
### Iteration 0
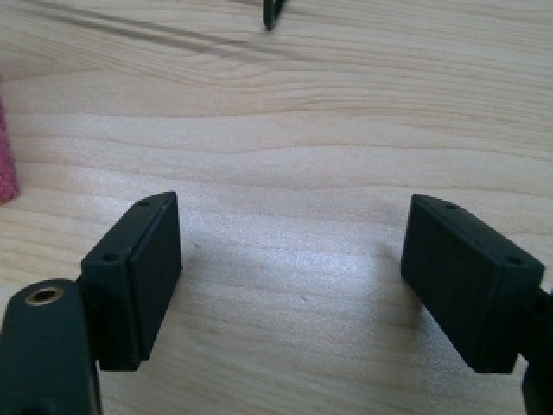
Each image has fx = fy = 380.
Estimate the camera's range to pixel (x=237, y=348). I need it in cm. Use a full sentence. Pixel (x=237, y=348) lies at roughly 9.5 cm from the camera.

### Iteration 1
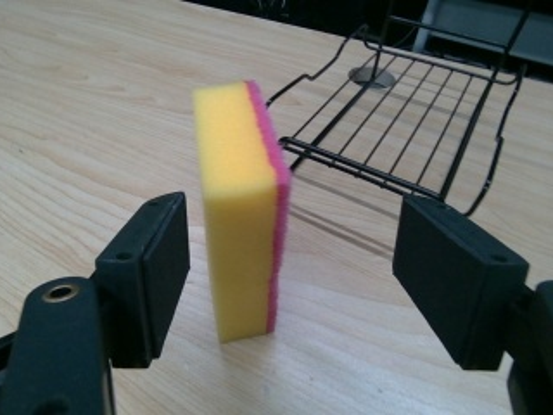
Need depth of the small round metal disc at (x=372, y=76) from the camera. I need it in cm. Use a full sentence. The range from the camera to the small round metal disc at (x=372, y=76) is 39.2 cm.
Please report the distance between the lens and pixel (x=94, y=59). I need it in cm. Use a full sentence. In camera coordinates, pixel (x=94, y=59) has a depth of 40.9 cm.
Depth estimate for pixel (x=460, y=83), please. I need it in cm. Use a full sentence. From the lens, pixel (x=460, y=83) is about 40.1 cm away.

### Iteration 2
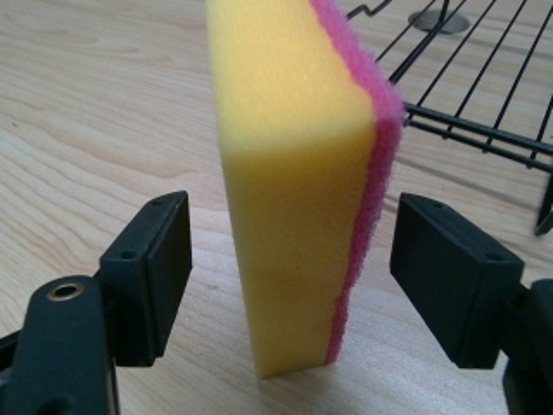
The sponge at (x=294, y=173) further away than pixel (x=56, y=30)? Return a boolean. false
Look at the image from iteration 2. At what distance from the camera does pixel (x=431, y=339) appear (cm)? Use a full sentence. Looking through the camera, pixel (x=431, y=339) is about 14.4 cm away.
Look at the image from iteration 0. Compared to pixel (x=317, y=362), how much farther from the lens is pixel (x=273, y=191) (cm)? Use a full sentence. With pixel (x=317, y=362) set to zero depth, pixel (x=273, y=191) sits at 2.3 cm.

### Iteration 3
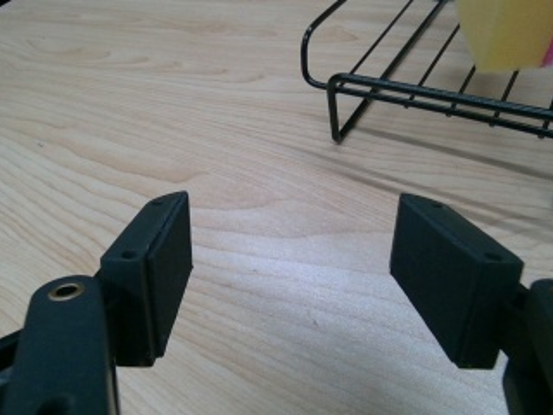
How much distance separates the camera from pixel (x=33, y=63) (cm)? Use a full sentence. The distance between the camera and pixel (x=33, y=63) comes out to 35.9 cm.
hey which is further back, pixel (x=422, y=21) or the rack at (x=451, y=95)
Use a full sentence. For pixel (x=422, y=21) versus the rack at (x=451, y=95), the deeper object is pixel (x=422, y=21).
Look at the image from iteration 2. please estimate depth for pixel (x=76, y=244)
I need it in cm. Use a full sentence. From the lens, pixel (x=76, y=244) is about 17.9 cm away.
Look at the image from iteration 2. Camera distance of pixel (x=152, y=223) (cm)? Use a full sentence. From the look of it, pixel (x=152, y=223) is 8.2 cm from the camera.
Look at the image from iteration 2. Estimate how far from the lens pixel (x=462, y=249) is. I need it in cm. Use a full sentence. The estimated depth of pixel (x=462, y=249) from the camera is 7.7 cm.
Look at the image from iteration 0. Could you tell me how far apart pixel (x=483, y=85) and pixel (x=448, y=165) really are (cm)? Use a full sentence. Measured point to point, pixel (x=483, y=85) and pixel (x=448, y=165) are 4.3 cm apart.
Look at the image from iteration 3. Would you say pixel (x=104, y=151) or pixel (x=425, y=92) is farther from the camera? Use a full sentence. Of pixel (x=104, y=151) and pixel (x=425, y=92), the more distant from the viewpoint is pixel (x=104, y=151).
